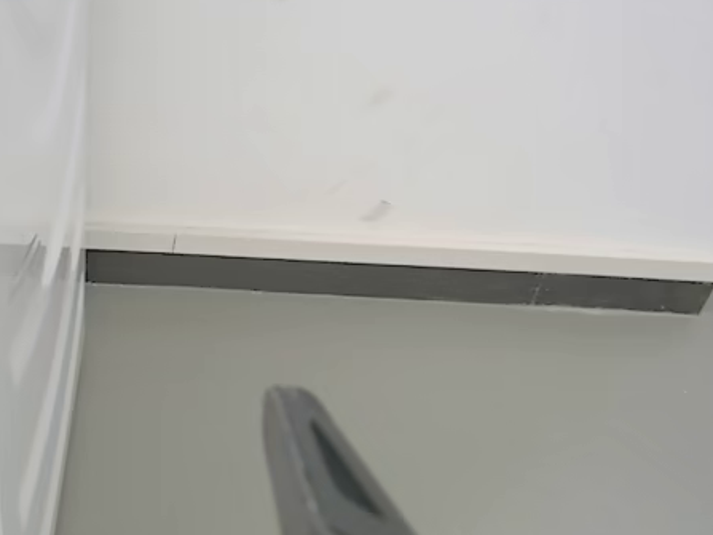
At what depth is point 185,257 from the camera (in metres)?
0.87

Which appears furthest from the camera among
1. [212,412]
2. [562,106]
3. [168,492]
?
[562,106]

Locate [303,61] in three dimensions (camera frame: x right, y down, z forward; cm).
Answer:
(-5.2, -19.2, 78.6)

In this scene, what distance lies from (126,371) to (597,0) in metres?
0.53

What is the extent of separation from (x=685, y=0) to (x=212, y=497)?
0.59 meters

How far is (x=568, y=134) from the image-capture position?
87.3 cm

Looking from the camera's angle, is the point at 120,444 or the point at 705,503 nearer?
the point at 120,444

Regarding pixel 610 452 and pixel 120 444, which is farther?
pixel 610 452

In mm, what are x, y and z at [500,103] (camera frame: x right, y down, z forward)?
(125, -152, 843)

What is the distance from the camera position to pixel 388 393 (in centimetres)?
80.1

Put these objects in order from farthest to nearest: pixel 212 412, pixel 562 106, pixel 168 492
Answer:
pixel 562 106
pixel 212 412
pixel 168 492

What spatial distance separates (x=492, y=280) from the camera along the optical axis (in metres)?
0.94

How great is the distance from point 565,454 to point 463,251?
236 mm

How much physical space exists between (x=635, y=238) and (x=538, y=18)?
0.27 m

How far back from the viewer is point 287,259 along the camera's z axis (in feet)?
2.93

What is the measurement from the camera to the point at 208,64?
76.9 centimetres

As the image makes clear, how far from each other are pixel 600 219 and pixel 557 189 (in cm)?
6.3

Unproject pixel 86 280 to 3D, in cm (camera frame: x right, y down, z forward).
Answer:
(-29.5, 0.8, 85.6)

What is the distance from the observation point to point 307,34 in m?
0.77

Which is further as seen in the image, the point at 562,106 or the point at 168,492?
the point at 562,106

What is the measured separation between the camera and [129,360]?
0.76 meters

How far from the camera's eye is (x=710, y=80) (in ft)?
2.86

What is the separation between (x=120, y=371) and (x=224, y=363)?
0.345ft
